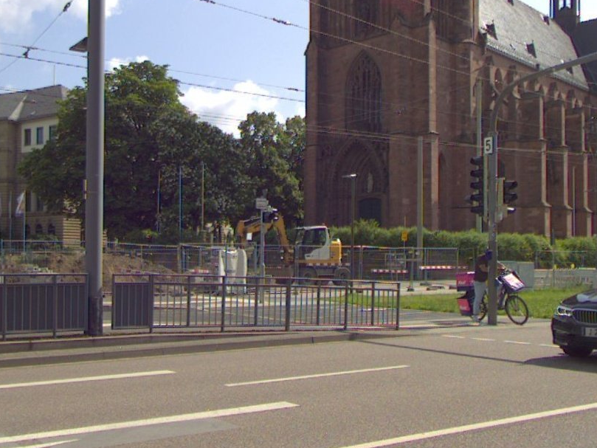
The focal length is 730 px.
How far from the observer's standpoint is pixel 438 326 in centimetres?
1518

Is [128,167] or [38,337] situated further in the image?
[128,167]

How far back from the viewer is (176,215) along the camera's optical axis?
59.1 meters

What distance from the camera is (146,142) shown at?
203 feet

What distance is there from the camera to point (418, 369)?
9313 mm

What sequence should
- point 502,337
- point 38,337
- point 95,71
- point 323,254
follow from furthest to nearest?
1. point 323,254
2. point 502,337
3. point 95,71
4. point 38,337

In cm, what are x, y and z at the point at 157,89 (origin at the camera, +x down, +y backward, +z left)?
(-1163, -6448, 1279)

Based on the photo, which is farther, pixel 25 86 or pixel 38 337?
pixel 25 86

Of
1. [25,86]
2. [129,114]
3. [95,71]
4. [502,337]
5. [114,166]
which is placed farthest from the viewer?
[129,114]

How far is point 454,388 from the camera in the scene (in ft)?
26.2

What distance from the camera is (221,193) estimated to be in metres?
60.1

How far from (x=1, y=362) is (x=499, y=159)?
209ft

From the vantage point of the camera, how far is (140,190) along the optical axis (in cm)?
6121

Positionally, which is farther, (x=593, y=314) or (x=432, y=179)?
(x=432, y=179)

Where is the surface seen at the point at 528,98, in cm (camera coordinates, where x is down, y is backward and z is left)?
(-1085, -6961, -2033)

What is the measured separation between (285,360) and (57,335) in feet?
11.5

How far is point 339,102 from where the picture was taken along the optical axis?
228ft

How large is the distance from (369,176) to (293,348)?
5820 centimetres

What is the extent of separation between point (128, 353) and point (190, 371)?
6.67 ft

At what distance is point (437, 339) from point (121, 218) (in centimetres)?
5098

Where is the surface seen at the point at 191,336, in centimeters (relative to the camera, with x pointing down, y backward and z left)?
(177, -1168, 175)

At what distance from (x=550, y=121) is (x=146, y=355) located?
226 ft

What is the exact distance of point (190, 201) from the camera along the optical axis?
6073cm
